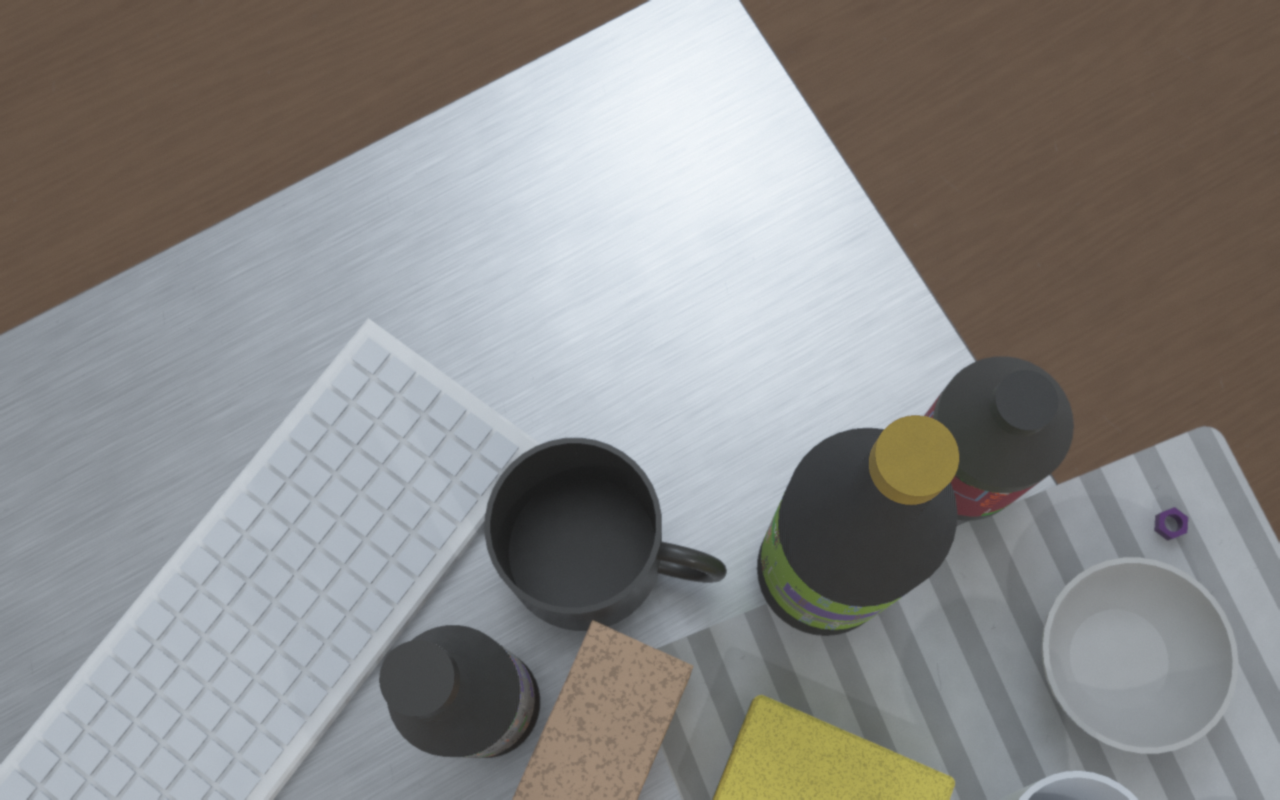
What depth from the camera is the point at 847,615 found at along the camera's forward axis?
67.7 cm

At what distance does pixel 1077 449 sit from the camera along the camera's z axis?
170.0 cm

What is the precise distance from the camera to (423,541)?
2.584 feet

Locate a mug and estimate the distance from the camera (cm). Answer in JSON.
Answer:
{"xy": [583, 534], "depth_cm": 79.7}

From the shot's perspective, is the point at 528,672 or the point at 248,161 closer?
the point at 528,672

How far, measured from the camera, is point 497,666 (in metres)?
0.633

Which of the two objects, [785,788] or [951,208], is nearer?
[785,788]

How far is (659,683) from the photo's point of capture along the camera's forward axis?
2.261 feet

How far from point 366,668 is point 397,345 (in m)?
0.186

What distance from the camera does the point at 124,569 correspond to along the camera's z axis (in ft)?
2.626

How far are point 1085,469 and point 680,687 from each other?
3.719 ft

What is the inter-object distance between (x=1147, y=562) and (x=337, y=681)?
17.55 inches

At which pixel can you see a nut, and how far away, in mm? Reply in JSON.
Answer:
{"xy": [1179, 520], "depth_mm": 793}

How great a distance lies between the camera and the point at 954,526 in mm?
608

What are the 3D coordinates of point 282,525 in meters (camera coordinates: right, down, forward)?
(-0.202, 0.071, 0.788)

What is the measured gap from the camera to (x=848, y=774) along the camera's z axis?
0.734 meters

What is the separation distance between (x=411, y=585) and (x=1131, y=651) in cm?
40.3

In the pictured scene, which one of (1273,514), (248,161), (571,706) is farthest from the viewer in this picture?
(248,161)

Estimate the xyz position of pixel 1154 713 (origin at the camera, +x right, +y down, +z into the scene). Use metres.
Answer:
(0.281, 0.171, 0.762)
